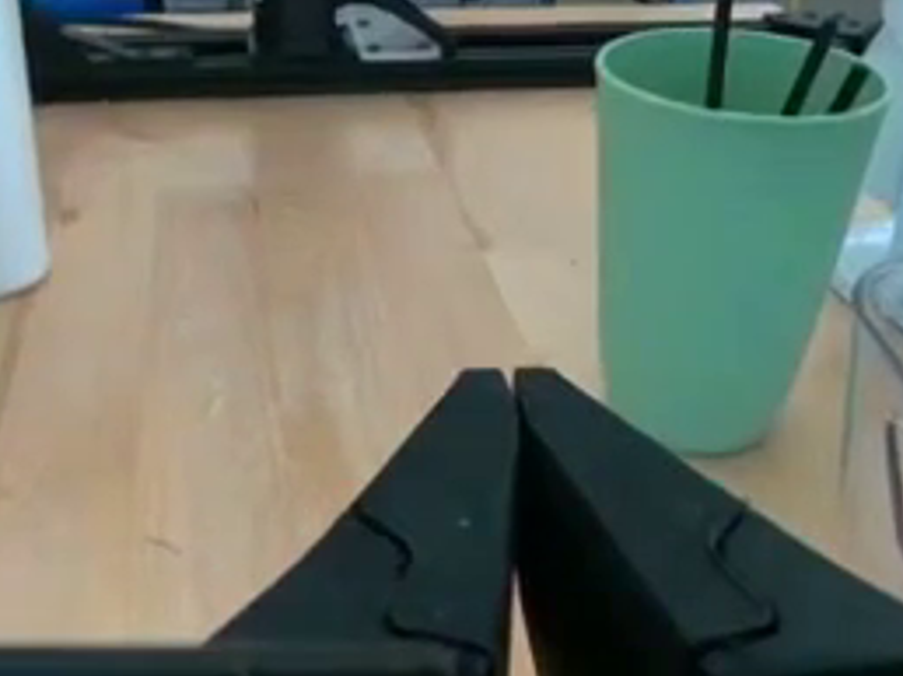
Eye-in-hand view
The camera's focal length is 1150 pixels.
Question: If you push the green cup toward the centre of the photo, on which side of it are you, right or left?
Answer: right

Question: Is the green cup's pixel x-coordinate less than half the image width?
Answer: no

